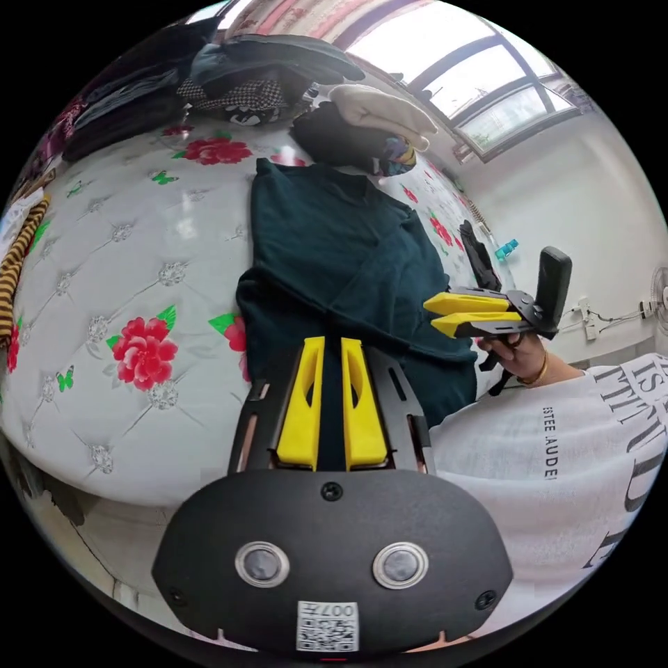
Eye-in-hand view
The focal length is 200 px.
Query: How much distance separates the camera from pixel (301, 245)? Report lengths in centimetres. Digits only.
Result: 27.2
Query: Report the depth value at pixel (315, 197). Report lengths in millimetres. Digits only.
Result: 322
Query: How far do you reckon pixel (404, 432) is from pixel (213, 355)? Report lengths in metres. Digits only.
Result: 0.208
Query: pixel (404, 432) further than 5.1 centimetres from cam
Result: yes
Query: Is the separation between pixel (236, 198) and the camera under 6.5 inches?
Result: no
